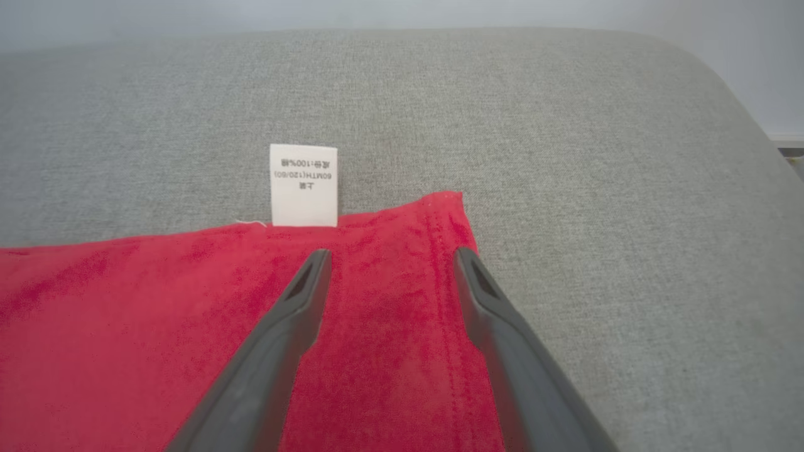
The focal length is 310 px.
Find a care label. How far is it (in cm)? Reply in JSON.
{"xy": [303, 164], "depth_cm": 11.9}
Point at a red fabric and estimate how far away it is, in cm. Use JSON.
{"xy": [132, 312], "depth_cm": 11.8}
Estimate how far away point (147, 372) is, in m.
0.109
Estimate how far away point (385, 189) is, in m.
0.148
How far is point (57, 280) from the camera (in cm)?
12.0
